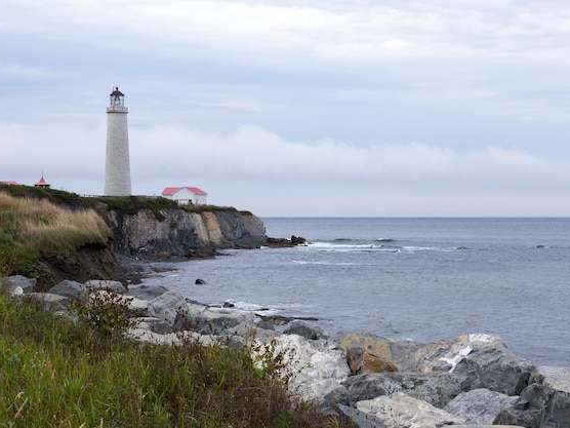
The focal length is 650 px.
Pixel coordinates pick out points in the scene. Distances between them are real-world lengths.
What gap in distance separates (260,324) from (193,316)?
193 centimetres

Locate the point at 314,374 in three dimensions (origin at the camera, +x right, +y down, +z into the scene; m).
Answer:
(0.49, 2.68, 10.78)

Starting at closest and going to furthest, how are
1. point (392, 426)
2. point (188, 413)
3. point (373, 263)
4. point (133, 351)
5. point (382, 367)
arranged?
point (188, 413), point (133, 351), point (392, 426), point (382, 367), point (373, 263)

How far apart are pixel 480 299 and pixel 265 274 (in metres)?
16.4

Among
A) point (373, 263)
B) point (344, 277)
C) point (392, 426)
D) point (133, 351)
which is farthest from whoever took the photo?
point (373, 263)

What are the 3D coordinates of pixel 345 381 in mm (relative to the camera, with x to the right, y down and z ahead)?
(949, 2601, 10025)

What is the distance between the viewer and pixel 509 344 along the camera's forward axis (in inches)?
777

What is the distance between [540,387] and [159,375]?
5.73 m

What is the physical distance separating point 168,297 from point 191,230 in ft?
165

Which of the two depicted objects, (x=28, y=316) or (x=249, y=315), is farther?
(x=249, y=315)

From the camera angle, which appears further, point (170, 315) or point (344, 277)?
point (344, 277)

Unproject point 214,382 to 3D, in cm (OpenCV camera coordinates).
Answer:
(-60, 144, 553)

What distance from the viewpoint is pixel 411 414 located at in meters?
7.87

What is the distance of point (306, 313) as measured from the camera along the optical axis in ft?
85.5

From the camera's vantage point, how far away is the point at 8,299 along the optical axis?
8441mm

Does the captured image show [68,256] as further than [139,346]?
Yes

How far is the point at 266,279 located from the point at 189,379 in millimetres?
34739

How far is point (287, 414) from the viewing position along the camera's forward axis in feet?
17.0

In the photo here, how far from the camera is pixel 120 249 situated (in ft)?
168

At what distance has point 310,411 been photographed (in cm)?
558

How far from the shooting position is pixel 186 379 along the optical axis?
210 inches

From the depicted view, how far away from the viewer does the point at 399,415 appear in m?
7.84

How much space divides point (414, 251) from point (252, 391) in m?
73.3
